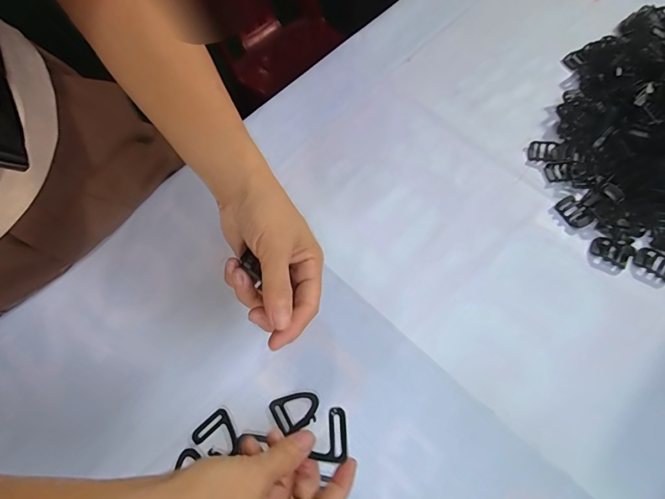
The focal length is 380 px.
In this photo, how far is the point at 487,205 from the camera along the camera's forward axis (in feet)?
1.491

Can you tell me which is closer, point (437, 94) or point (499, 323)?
point (499, 323)

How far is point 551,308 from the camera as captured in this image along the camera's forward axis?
40.0 centimetres

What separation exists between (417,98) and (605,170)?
0.825 ft

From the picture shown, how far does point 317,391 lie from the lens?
365 millimetres

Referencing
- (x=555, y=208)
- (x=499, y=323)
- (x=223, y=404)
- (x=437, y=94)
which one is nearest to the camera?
(x=223, y=404)

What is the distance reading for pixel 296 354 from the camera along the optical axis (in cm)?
37.7

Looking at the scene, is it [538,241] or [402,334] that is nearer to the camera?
[402,334]

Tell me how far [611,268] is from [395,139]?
0.288 m

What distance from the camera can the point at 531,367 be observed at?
38.0 cm

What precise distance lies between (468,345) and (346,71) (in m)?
0.397

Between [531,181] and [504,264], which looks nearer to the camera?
[504,264]

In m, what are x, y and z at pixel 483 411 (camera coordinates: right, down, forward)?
(0.143, 0.153, 0.359)

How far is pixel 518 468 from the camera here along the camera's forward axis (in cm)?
33.8

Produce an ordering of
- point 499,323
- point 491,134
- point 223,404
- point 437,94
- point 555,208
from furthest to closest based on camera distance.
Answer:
point 437,94 > point 491,134 > point 555,208 > point 499,323 > point 223,404

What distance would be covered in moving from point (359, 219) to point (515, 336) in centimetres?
20.7

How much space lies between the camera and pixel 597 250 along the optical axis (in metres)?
0.424

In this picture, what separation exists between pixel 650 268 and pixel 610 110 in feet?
0.645

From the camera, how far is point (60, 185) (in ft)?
1.089

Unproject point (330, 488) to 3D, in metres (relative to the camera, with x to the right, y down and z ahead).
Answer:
(-0.002, 0.162, 0.258)

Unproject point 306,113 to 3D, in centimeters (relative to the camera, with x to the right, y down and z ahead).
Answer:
(-3.4, -17.6, 49.5)

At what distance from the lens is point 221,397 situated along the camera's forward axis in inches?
14.29

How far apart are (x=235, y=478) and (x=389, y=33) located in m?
0.609
